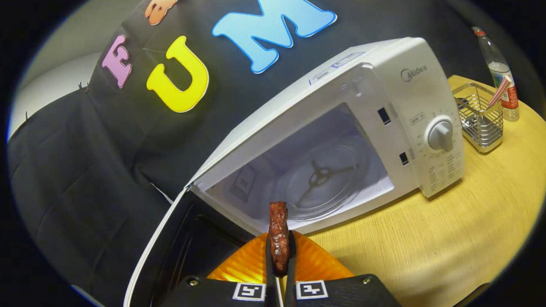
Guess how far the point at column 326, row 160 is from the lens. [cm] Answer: 41.6
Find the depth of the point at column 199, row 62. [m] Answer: 0.590
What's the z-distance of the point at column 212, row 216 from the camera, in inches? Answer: 10.7
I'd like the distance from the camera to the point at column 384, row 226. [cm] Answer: 23.4
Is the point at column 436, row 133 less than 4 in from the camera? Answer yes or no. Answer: No
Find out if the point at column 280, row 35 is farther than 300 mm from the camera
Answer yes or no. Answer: Yes
